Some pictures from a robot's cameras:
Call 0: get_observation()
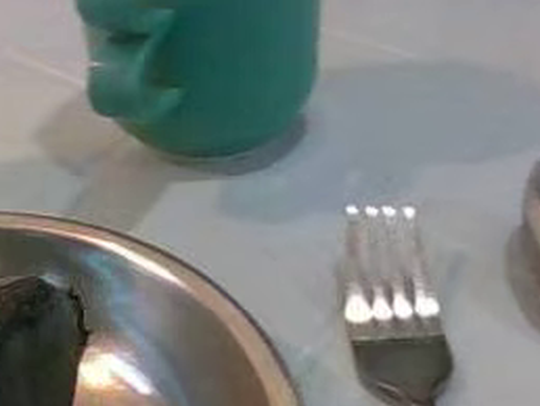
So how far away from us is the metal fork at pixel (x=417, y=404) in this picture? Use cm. approx. 18.7cm
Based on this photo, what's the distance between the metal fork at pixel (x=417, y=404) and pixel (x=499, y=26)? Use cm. approx. 24.9cm
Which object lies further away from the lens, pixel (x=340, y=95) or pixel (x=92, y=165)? pixel (x=340, y=95)
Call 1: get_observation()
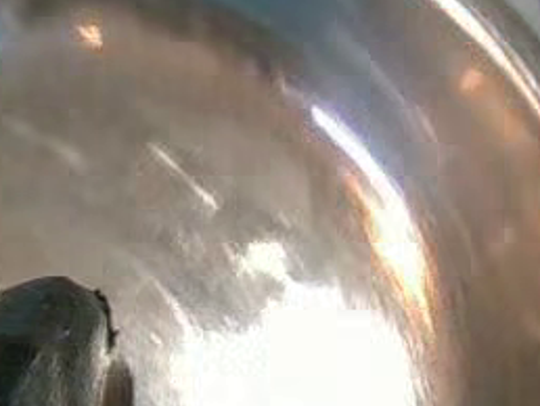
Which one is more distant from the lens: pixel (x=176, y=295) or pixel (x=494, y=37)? pixel (x=176, y=295)
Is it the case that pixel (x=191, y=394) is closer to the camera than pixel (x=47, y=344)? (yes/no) no
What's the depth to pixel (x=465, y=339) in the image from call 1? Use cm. approx. 10.4cm
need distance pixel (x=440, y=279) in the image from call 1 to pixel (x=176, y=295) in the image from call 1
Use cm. approx. 3.8cm
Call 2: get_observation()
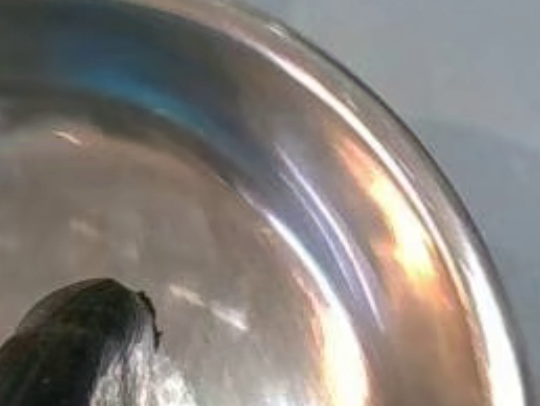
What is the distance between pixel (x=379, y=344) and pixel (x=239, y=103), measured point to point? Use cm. approx. 4.3cm
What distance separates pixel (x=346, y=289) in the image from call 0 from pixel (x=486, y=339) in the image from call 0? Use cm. approx. 3.8cm
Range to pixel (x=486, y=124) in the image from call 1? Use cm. approx. 10.0cm
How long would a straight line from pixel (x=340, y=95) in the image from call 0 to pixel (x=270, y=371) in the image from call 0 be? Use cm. approx. 19.2cm
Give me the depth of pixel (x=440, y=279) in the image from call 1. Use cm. approx. 10.8cm
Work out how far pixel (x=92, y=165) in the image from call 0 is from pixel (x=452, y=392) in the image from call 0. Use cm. approx. 14.7cm
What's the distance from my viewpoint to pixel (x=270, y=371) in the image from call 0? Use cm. approx. 15.3cm
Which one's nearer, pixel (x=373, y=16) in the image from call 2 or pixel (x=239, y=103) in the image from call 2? pixel (x=239, y=103) in the image from call 2
